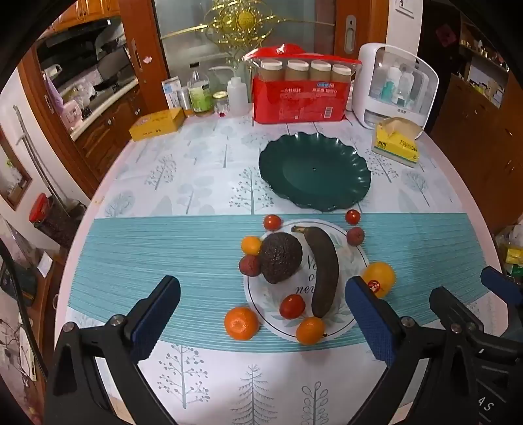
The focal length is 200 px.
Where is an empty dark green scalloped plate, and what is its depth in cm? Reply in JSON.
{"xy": [313, 172], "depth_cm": 40.7}
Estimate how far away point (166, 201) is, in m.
0.389
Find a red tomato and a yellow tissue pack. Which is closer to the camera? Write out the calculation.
Red tomato: pixel (291, 306), depth: about 24.3 cm
Yellow tissue pack: pixel (396, 140), depth: about 40.4 cm
Depths: 24.3 < 40.4
Closer: red tomato
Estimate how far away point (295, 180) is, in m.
0.395
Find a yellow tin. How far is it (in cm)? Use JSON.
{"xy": [157, 124], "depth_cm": 52.7}
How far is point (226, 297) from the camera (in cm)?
27.9
